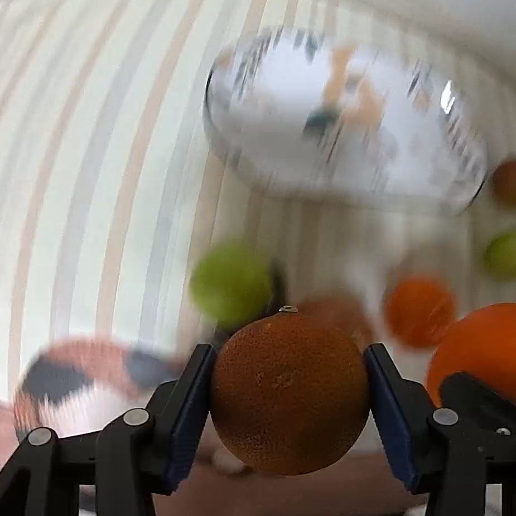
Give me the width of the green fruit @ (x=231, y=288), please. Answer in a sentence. Width-wise, the green fruit @ (x=231, y=288) comes in at 5.5 centimeters.
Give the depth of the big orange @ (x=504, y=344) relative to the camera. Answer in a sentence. The big orange @ (x=504, y=344) is at a depth of 14.4 centimeters.
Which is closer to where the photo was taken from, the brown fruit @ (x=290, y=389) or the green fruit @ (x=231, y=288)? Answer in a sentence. Looking at the brown fruit @ (x=290, y=389) and the green fruit @ (x=231, y=288), what sits nearer the lens is the brown fruit.
